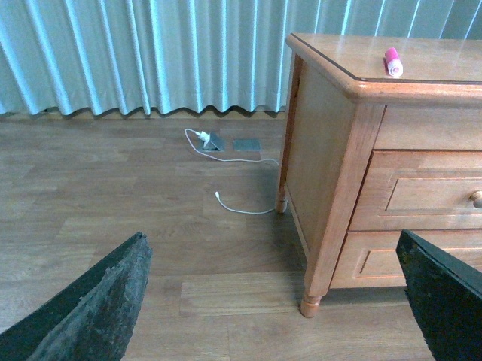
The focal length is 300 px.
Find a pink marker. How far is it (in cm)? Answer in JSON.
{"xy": [394, 64], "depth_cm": 36.8}
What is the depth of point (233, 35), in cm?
139.5
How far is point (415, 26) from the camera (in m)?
1.37
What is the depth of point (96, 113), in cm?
149.3
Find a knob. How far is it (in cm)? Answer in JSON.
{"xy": [476, 197], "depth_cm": 45.8}
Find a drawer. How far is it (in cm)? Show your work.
Location: (414, 189)
Edges: (361, 191), (476, 191)
Apparent span = 476 − 361 = 115 px
Real span ≈ 18.2 cm
Depth = focal length × real span ÷ apparent span = 300 × 18.2 ÷ 115 = 47.5 cm
